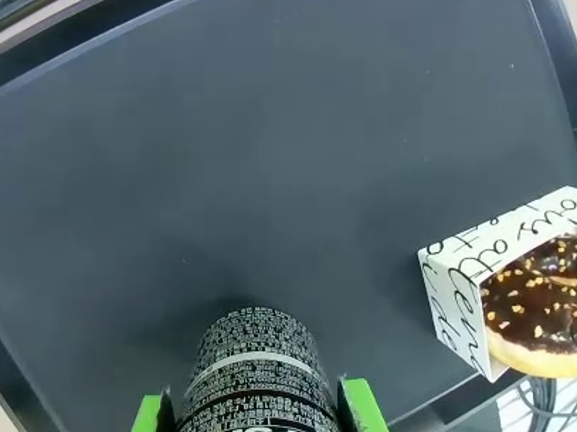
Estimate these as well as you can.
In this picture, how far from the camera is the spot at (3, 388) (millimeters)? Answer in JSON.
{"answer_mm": 210}
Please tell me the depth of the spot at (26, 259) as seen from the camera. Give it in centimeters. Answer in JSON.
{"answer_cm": 20.9}
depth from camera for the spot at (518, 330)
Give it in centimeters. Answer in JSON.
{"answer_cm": 19.5}
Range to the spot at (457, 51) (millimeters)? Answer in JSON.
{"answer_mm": 240}
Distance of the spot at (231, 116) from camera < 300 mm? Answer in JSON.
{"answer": true}
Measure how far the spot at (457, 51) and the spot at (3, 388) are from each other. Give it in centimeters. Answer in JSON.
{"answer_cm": 27.8}
